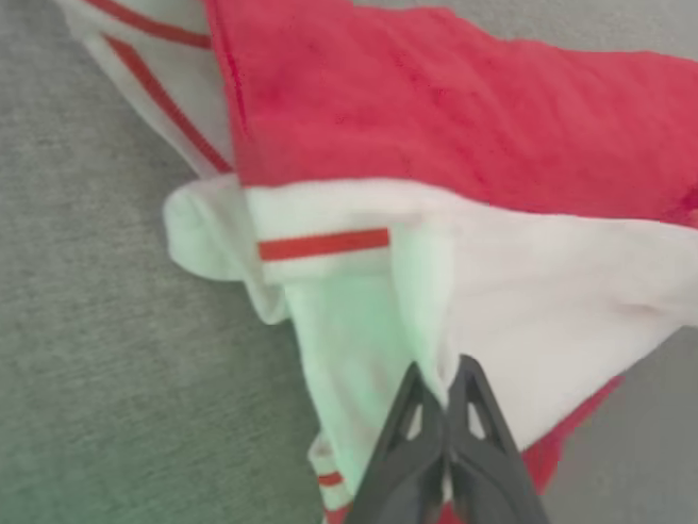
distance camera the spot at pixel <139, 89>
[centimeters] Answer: 12.4 cm
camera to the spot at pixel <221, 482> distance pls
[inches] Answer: 4.4 in
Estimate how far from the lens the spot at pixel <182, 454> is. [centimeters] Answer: 11.1 cm
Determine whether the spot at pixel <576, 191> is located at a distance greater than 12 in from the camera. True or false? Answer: false
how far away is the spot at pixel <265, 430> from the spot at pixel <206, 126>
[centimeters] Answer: 6.9 cm
